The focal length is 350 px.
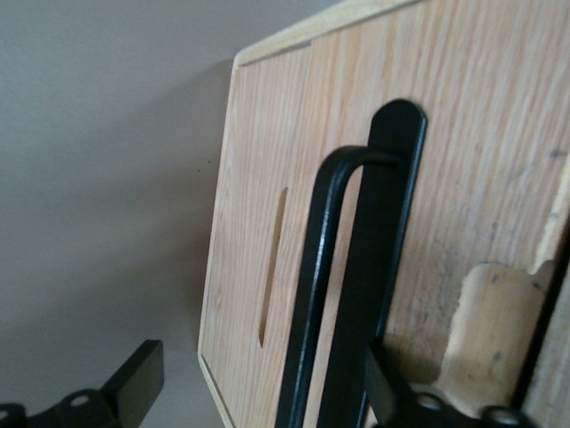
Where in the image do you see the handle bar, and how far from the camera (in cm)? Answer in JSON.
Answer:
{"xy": [312, 294], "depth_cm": 13.0}

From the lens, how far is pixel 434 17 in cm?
13.1

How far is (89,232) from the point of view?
0.324 meters

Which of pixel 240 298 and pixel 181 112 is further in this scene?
pixel 181 112

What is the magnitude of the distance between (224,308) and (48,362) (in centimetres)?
18.0

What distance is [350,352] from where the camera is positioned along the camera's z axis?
6.11 inches

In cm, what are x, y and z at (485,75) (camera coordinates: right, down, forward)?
(6.5, -4.7, 11.2)

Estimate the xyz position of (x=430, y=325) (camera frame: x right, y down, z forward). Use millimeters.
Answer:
(53, 39, 126)

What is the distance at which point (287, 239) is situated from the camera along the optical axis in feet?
0.756

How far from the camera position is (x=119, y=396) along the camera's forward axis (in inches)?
4.38

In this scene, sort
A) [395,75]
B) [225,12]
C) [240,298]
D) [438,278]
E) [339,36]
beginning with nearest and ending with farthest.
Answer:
[438,278] < [395,75] < [339,36] < [240,298] < [225,12]

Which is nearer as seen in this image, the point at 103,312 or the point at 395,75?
the point at 395,75

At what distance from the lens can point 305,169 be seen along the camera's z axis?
0.700ft

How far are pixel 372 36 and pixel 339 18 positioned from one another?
35 mm

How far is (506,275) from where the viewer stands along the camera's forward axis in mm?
107

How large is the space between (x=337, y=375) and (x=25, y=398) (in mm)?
339

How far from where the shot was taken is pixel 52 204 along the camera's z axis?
304 millimetres
